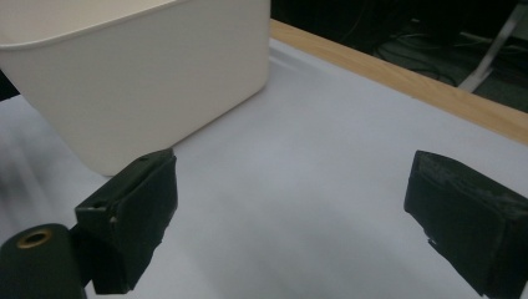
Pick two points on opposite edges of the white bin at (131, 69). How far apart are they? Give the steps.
Real span ~ 23.6 cm
Opposite edges: (18, 87), (260, 87)
Span in pixels = 260 - 18 = 242 px
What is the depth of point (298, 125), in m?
0.326
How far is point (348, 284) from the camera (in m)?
0.208
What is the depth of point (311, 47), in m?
0.493
